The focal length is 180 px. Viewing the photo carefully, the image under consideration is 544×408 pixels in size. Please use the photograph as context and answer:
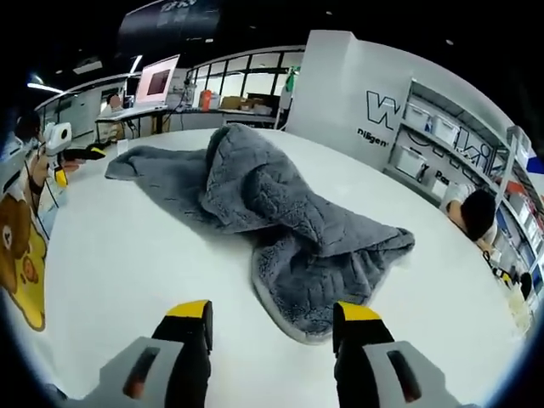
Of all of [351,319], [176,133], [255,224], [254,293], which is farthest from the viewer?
[176,133]

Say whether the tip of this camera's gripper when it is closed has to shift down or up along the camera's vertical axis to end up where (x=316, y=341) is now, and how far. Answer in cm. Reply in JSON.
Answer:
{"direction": "down", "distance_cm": 5.1}

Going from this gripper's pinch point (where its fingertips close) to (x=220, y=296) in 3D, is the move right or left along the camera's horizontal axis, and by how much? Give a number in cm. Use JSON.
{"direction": "left", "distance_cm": 6.0}

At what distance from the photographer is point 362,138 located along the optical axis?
6.697 feet

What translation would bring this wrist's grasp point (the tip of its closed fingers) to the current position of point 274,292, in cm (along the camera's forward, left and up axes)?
(2.7, 1.0, -1.3)

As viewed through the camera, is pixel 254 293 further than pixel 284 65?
No

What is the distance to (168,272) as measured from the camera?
15.5cm

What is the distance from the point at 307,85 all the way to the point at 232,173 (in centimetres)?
286.8

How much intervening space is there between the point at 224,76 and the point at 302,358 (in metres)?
5.642

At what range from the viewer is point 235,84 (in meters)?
3.644

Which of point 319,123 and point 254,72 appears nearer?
point 319,123

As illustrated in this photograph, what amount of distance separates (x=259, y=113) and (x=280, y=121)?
0.344 metres

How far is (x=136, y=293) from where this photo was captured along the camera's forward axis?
0.406 ft

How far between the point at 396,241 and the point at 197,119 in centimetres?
225.2

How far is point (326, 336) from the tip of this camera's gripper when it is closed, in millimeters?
61

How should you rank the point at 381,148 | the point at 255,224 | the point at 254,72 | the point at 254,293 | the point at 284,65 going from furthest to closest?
the point at 254,72 > the point at 284,65 > the point at 381,148 > the point at 255,224 > the point at 254,293

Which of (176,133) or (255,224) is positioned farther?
(176,133)

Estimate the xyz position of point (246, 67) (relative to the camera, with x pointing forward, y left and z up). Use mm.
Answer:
(3238, 652, 3755)

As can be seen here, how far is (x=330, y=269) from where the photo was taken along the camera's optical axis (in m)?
0.190

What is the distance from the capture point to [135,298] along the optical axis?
0.119 meters

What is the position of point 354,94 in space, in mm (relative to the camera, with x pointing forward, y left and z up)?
(1852, -1115, 1712)

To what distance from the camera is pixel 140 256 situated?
159mm

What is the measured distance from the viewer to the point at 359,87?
1.756m

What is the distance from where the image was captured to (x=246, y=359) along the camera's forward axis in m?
0.106

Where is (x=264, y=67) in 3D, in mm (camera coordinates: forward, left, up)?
(2987, 191, 3428)

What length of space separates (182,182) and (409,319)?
1.240 ft

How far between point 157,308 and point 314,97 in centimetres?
289.5
